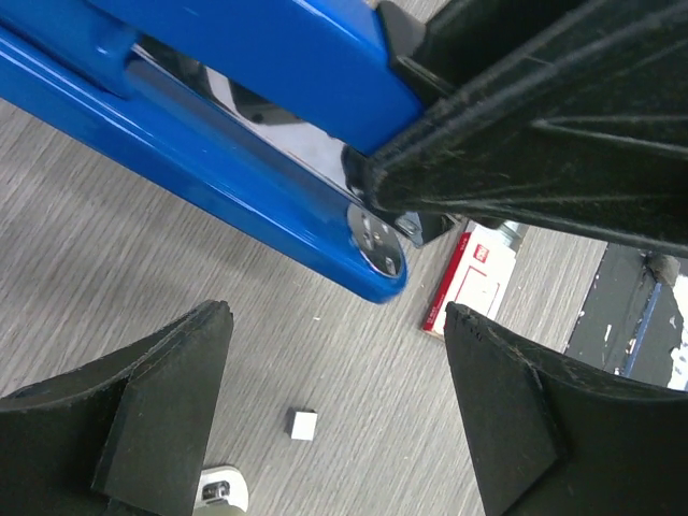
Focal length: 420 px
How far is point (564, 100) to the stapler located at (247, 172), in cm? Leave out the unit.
6.8
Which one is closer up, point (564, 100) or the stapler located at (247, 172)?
point (564, 100)
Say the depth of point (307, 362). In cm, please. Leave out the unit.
23.3
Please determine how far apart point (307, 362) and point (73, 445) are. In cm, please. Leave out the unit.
17.4
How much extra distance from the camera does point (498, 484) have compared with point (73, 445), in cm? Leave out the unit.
3.7
